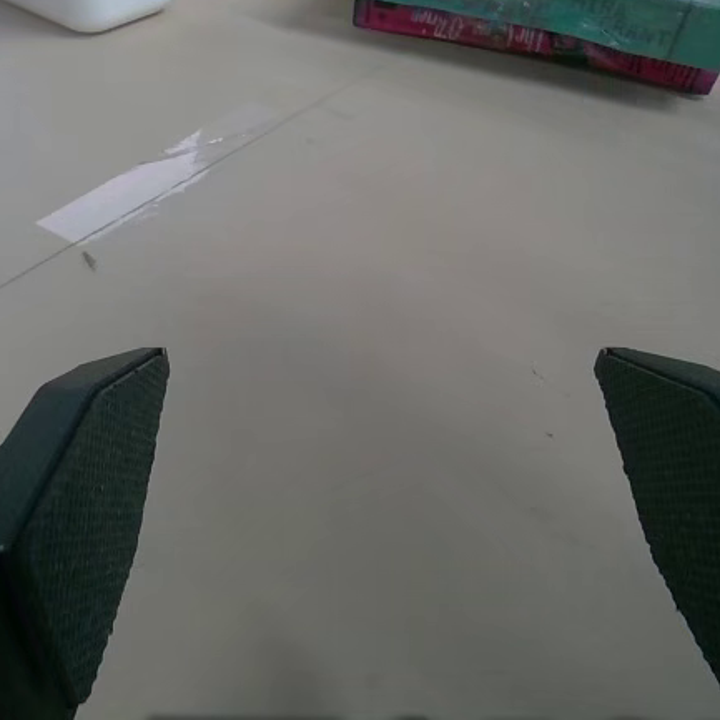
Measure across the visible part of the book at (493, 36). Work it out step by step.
True span ≈ 22.1 cm
Endpoints: (355, 9), (714, 81)
Apparent span = √((714 - 355)² + (81 - 9)²) = 366 px
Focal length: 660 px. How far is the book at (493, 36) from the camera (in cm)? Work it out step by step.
Depth = focal length × true span / apparent span = 660 × 22.1 / 366 = 39.9 cm
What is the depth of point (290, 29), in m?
0.428
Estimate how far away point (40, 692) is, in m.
0.064
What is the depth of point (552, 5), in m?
0.365
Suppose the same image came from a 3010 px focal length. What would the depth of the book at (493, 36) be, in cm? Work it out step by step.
Depth = focal length × true span / apparent span = 3010 × 22.1 / 366 = 181.8 cm
